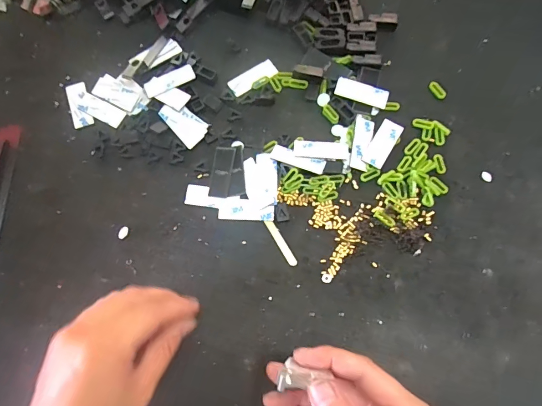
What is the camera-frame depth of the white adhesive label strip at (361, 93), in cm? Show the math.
Edges: (336, 84), (387, 101)
Actual size across the view ≈ 5.3 cm
Size in pixels = √((387 - 336)² + (101 - 84)²) = 54 px
Focal length ≈ 350 px
Distance from the camera = focal length × actual size / size in pixels = 350 × 5.3 / 54 = 34.4 cm
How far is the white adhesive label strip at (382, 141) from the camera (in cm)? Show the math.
Edges: (394, 123), (370, 165)
Actual size across the view ≈ 4.7 cm
Size in pixels = √((394 - 370)² + (165 - 123)²) = 48 px
Distance from the camera = focal length × actual size / size in pixels = 350 × 4.7 / 48 = 34.3 cm
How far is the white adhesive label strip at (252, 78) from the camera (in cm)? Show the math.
Edges: (231, 90), (274, 65)
Actual size across the view ≈ 5.1 cm
Size in pixels = √((274 - 231)² + (90 - 65)²) = 50 px
Distance from the camera = focal length × actual size / size in pixels = 350 × 5.1 / 50 = 35.7 cm
